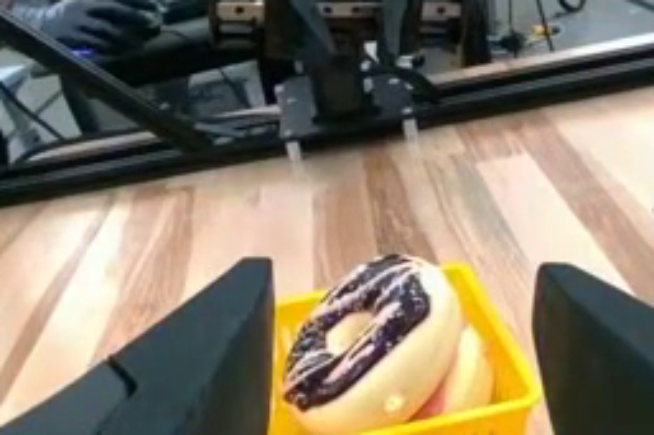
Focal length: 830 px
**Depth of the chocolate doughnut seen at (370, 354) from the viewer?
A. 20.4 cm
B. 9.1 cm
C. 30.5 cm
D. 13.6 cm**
C

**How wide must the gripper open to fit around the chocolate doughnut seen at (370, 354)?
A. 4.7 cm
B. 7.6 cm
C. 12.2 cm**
B

